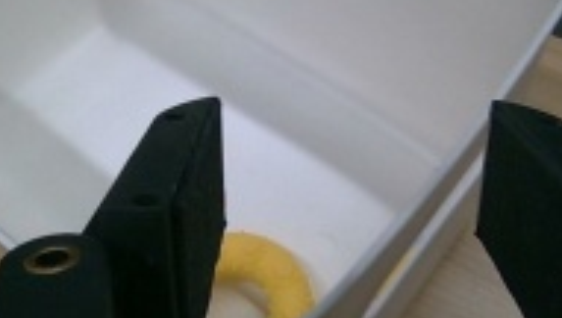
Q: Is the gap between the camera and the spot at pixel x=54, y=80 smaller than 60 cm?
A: Yes.
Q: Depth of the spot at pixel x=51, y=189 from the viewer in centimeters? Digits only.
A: 32.6
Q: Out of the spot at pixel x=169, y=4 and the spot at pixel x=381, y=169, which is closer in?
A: spot at pixel x=381, y=169
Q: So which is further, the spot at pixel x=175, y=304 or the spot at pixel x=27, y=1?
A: spot at pixel x=27, y=1
